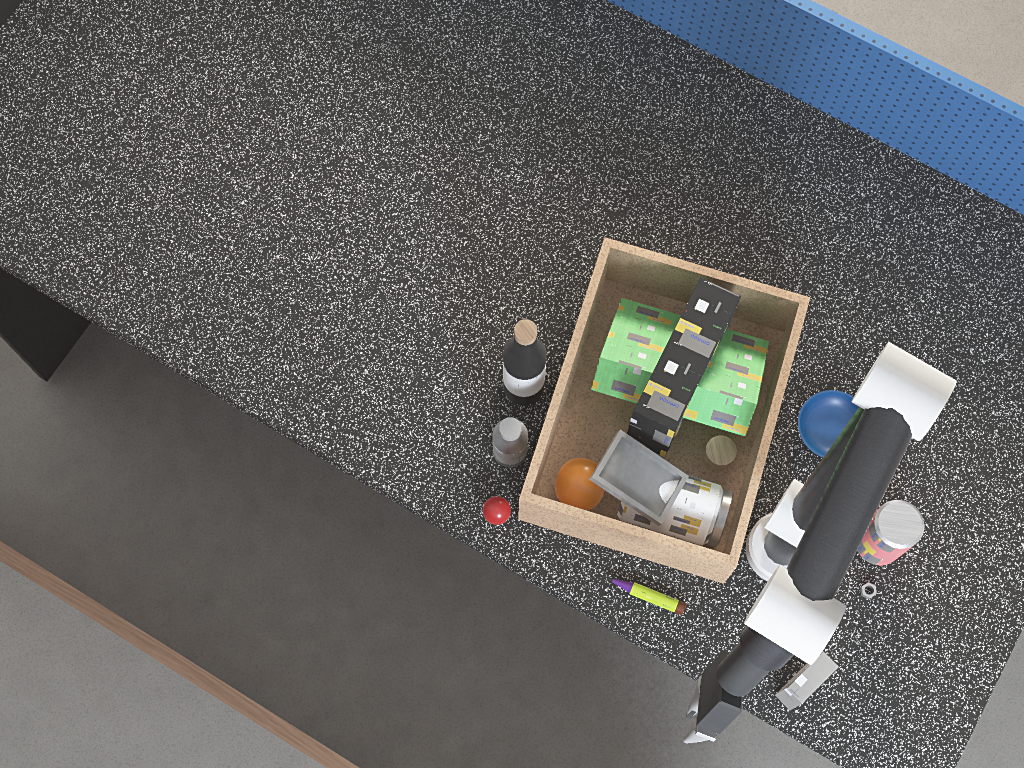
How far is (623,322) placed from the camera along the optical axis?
2.051m

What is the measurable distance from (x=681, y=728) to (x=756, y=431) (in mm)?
976

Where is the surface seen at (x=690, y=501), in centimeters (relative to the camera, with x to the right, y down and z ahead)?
(24.2, 15.9, 196.4)

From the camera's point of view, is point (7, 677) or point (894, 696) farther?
point (7, 677)

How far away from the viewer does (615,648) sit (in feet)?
9.507

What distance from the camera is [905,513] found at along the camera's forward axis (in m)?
1.927

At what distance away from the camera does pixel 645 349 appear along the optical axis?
2009 millimetres

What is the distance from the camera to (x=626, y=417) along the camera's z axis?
2092mm

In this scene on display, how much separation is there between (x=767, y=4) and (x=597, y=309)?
503mm

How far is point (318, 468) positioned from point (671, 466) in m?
1.211

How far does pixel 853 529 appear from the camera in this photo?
151.1 centimetres

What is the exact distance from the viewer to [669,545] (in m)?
1.914

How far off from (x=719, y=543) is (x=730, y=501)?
0.090 meters

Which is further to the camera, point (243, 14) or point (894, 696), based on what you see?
point (243, 14)

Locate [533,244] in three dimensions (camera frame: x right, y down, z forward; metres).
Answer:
(0.032, -0.210, 2.180)

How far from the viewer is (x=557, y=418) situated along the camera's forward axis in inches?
79.66

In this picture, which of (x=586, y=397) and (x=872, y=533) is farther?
(x=586, y=397)

